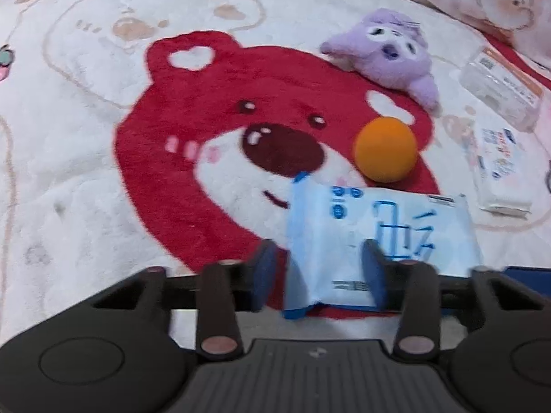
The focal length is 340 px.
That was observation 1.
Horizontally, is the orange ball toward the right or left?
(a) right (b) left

a

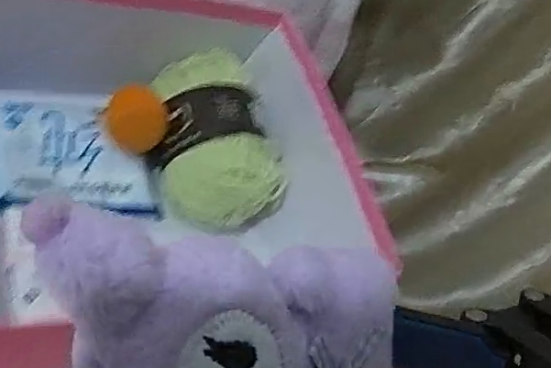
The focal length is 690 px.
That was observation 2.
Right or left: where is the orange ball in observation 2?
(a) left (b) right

a

